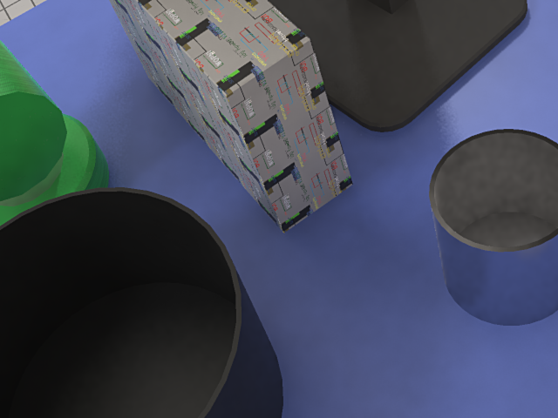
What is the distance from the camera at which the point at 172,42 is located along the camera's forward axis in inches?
23.93

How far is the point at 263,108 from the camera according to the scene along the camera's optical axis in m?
0.589

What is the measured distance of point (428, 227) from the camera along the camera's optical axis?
26.07 inches

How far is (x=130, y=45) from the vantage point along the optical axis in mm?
833

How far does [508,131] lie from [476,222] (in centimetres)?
9.1

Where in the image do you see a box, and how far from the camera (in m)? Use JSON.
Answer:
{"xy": [246, 96], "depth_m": 0.573}

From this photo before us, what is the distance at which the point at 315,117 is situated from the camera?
0.623m

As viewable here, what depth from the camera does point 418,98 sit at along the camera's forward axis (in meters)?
0.714

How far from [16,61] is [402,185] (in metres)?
0.287

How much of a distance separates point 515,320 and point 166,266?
234 mm

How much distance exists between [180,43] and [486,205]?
0.228m

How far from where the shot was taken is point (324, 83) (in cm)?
74.4

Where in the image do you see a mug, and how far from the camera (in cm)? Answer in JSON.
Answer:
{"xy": [512, 211], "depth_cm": 64.9}

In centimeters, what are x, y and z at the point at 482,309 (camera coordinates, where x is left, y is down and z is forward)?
(-12.7, 6.3, 60.2)

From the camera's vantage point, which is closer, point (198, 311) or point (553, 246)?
point (553, 246)

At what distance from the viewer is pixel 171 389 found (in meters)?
0.634

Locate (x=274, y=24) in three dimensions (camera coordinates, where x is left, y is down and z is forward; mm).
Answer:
(3, -112, 586)

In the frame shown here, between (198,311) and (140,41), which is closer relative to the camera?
(198,311)

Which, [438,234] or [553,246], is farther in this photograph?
[438,234]
